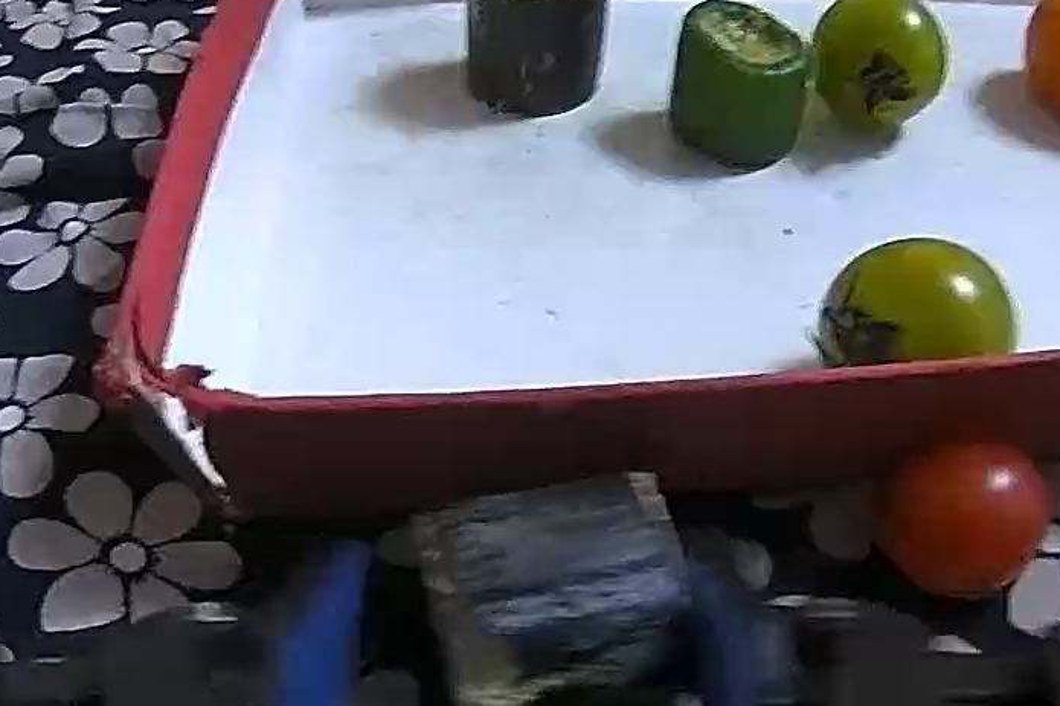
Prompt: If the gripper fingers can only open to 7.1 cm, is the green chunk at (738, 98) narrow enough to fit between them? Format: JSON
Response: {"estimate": true}

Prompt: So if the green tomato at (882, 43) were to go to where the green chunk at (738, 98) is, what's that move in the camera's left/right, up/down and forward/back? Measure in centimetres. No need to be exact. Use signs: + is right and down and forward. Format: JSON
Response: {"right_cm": -3, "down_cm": 1, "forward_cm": 0}

